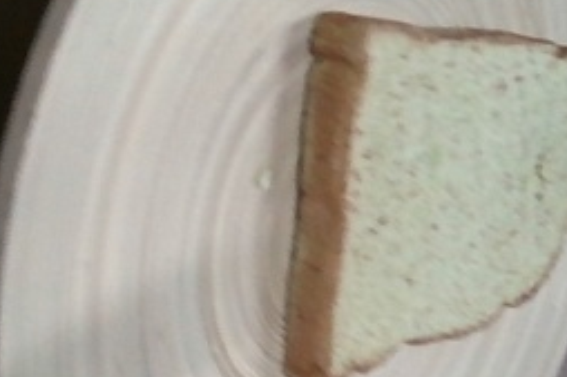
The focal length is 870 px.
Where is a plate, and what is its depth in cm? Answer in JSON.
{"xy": [170, 351], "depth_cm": 24.1}
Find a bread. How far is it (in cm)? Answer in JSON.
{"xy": [440, 217], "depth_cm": 29.6}
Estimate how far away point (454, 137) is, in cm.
28.9
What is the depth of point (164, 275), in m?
0.23
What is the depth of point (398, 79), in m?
0.26
